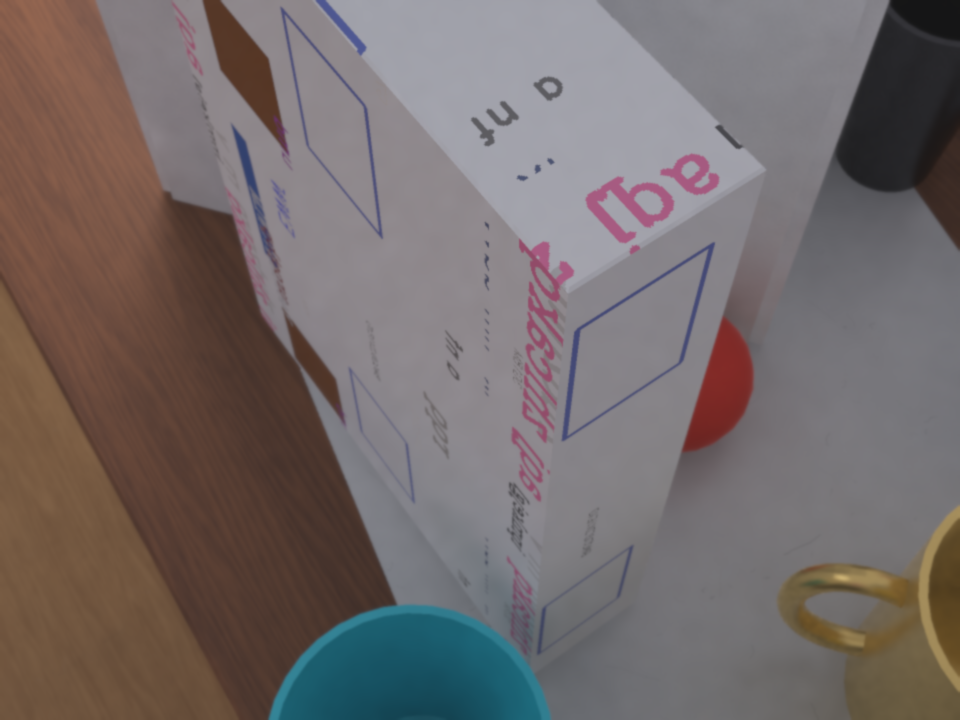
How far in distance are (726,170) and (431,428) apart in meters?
0.18

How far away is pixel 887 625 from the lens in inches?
18.23

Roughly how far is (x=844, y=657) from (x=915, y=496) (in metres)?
0.08

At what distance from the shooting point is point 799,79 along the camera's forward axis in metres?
0.44

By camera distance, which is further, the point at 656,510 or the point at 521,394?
the point at 656,510

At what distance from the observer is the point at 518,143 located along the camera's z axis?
0.29 metres

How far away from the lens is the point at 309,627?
52.9cm

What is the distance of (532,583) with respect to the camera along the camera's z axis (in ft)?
1.41

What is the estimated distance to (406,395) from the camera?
43.9cm

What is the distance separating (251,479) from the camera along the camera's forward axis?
22.04 inches

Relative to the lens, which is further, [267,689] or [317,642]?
[267,689]

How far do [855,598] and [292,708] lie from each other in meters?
0.23

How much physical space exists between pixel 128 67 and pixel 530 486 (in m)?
0.28

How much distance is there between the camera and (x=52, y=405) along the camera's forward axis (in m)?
1.42

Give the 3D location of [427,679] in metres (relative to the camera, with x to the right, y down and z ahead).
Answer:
(-0.019, 0.115, 0.483)

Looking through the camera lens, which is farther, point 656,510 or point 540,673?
point 540,673

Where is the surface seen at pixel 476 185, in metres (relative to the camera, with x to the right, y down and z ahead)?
(-0.001, -0.037, 0.282)

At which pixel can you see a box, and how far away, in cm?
(486, 268), 30.3 cm
